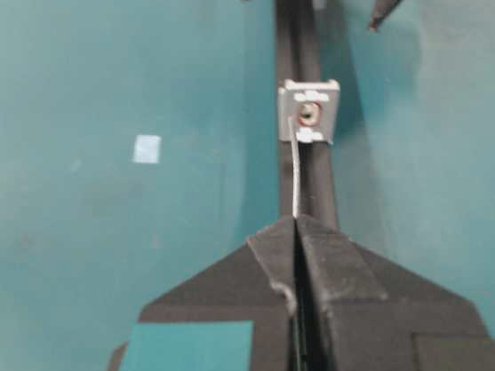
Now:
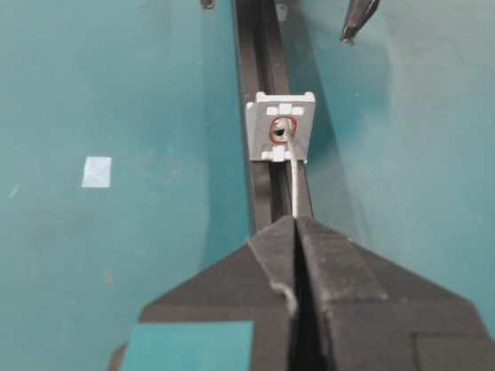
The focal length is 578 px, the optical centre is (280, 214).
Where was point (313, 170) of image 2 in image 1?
[341, 149]
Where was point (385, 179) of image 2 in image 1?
[408, 159]
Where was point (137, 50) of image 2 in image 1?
[183, 36]
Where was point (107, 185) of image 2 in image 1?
[157, 161]
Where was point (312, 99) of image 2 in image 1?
[337, 87]
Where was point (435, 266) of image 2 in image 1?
[451, 240]
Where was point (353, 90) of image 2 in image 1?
[383, 75]
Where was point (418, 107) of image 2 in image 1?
[445, 91]
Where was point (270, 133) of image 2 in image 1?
[298, 117]
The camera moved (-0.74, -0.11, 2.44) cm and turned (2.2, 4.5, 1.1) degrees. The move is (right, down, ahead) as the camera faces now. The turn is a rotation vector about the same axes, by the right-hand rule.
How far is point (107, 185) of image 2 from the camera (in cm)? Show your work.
Match in image 1: (157, 161)
Lens distortion: small
Without the rotation = (157, 161) rotated by (-2.2, -4.5, -1.1) degrees = (108, 185)
Disparity in x = 108 − 107 = 1 px, too small to triangulate
Estimated depth ≈ 23.8 cm
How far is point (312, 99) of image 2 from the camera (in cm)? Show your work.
Match in image 1: (337, 87)
Lens distortion: small
Without the rotation = (337, 87) rotated by (-2.2, -4.5, -1.1) degrees = (289, 110)
Disparity in x = 289 − 312 = -23 px
Pixels from centre = 289 − 280 = 9 px
Depth = (focal length × move right − pixels from centre × move ahead) / disparity = (578 × (-0.74) − 9 × 2.44) / (-23) = (-427.72 − 21.96) / (-23) = -449.68 / (-23) = 19.6 cm
